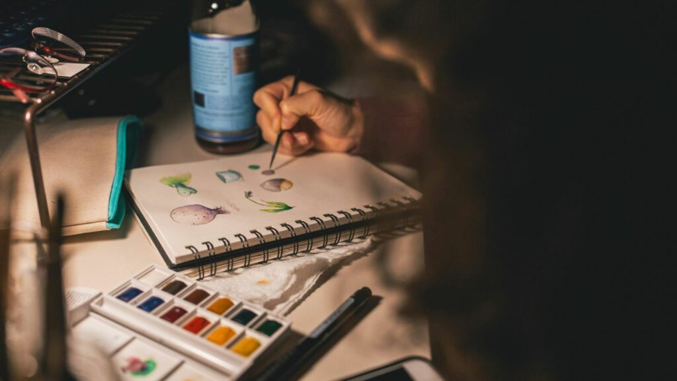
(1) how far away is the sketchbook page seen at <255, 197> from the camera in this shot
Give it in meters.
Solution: about 0.812 meters
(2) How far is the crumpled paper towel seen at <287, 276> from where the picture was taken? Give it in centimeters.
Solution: about 71.5 centimeters
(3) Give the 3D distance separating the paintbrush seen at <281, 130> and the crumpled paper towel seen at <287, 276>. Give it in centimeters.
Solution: about 21.8 centimeters
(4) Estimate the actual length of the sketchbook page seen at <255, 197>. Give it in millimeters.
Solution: about 249 millimeters
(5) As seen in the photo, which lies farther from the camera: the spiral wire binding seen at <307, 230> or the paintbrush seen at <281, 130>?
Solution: the paintbrush
